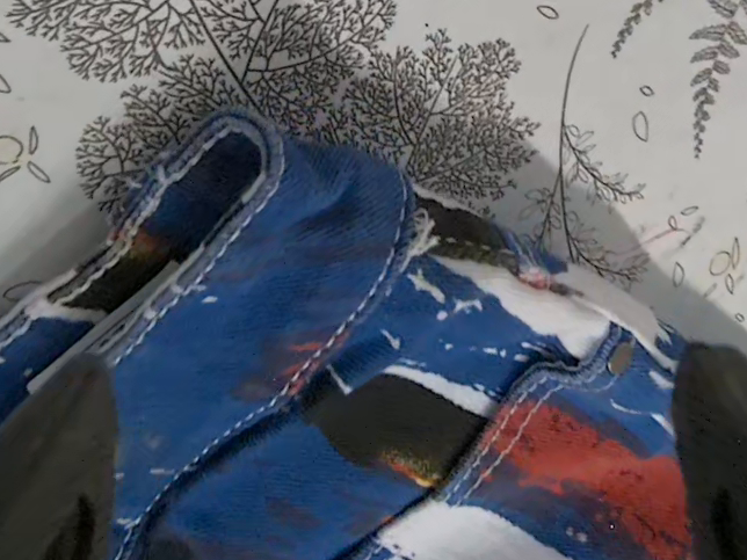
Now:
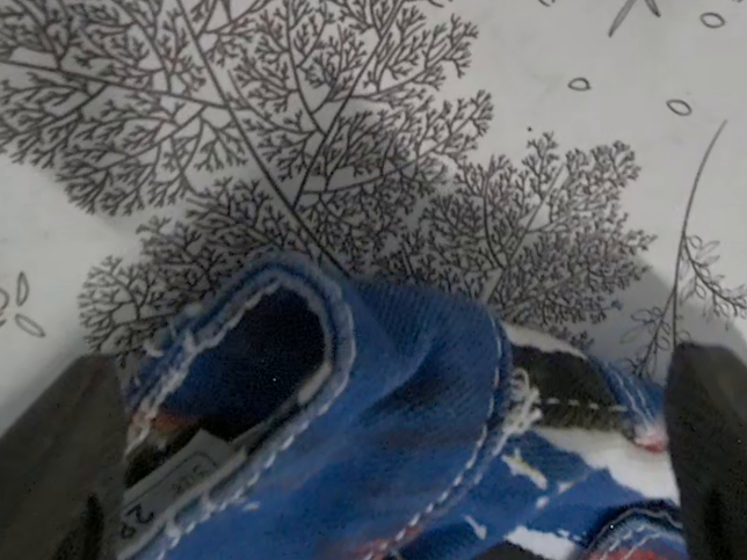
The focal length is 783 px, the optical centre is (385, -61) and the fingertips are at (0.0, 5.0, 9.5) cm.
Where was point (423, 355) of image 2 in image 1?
[342, 188]
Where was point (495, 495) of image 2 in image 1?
[404, 308]
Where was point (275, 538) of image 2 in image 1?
[230, 338]
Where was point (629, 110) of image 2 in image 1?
[506, 13]
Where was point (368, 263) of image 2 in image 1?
[302, 134]
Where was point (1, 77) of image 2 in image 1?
out of view
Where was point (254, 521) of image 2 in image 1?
[213, 317]
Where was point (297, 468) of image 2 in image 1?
[244, 263]
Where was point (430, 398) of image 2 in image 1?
[348, 222]
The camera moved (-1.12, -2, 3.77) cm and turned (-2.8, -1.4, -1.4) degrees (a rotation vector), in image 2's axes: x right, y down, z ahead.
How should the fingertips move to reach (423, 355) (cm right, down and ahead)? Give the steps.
Match in image 1: (342, 188)
Lens distortion: small
With the camera's turn undone = (342, 188) rotated by (2.8, 1.4, 1.4) degrees = (356, 145)
Disparity in y = 145 - 355 = -210 px
Pixels from centre = 145 - (-61) = 206 px
Depth = (focal length * move down - pixels from centre * move ahead) / disparity = (783 * (-2) - 206 * 3.77) / (-210) = (-1566 - 776.62) / (-210) = -2342.62 / (-210) = 11.2 cm
Right of the camera ≈ 0.5 cm
Down from the camera ≈ 5.6 cm
From the fingertips = (right, down, depth) - fingertips = (0.5, 5.6, 11.2) - (0.0, 5.0, 9.5) = (0.5, 0.6, 1.7) cm
Is that point where the fingertips would close? maybe
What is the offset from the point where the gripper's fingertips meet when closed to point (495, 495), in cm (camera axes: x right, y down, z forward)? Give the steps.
Match in image 1: (404, 308)
Lens distortion: small
With the camera's turn undone = (404, 308) rotated by (2.8, 1.4, 1.4) degrees = (414, 263)
Disparity in y = 263 - 495 = -232 px
Pixels from centre = 263 - (-61) = 324 px
Depth = (focal length * move down - pixels from centre * move ahead) / disparity = (783 * (-2) - 324 * 3.77) / (-232) = (-1566 - 1221.48) / (-232) = -2787.48 / (-232) = 12.0 cm
Right of the camera ≈ 1.7 cm
Down from the camera ≈ 8.0 cm
From the fingertips = (right, down, depth) - fingertips = (1.7, 8.0, 12.0) - (0.0, 5.0, 9.5) = (1.7, 3.0, 2.5) cm
Is that point where the fingertips would close? no
